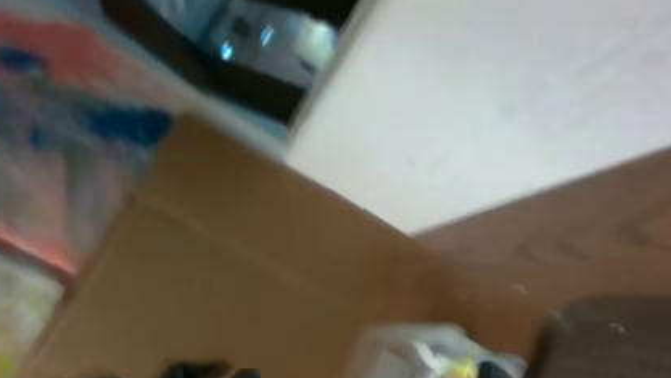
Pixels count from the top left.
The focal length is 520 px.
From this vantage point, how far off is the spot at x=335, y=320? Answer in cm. Approximately 119.1 cm.
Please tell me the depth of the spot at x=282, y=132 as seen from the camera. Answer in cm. Around 116.8 cm.
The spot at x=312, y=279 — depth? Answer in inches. I'd estimate 47.1 in.
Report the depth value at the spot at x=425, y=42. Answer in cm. I'd estimate 64.0 cm.
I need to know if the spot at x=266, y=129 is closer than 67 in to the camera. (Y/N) Y
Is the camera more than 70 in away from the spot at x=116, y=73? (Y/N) N
